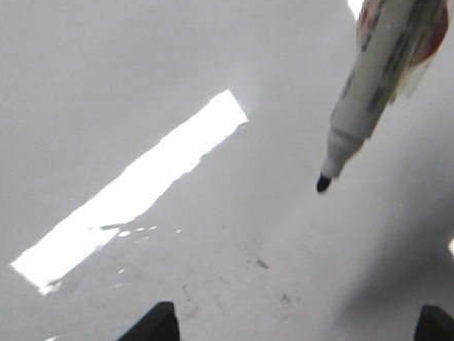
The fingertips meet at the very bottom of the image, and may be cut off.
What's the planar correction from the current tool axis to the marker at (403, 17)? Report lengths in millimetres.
33 millimeters to the right, then 69 millimeters up

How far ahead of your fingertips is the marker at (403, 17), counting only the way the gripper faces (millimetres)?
62 millimeters

